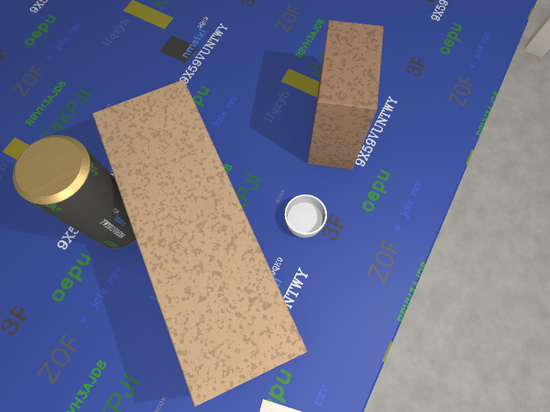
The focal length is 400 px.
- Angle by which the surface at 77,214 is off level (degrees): 90
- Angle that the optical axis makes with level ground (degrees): 70
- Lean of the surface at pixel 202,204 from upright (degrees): 90
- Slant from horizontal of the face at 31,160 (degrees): 0
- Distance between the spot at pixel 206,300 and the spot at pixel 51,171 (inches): 5
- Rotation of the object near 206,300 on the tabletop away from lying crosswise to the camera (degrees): 66
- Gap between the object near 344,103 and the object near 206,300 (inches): 3
